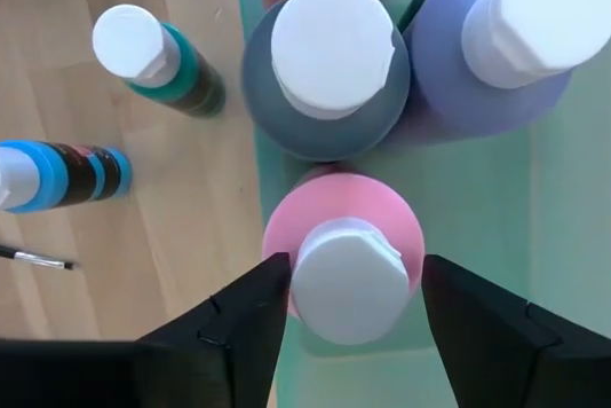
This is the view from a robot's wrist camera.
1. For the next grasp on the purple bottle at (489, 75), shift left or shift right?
For the purple bottle at (489, 75), it's right.
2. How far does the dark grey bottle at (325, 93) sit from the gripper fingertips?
Around 54 mm, I'd say.
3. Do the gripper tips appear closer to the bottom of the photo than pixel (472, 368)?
No.
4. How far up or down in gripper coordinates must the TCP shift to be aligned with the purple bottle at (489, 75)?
Move 54 mm up.
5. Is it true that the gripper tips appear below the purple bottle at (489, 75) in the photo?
Yes.
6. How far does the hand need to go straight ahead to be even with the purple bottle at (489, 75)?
Approx. 5 mm.
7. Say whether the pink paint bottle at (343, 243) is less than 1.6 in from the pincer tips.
yes
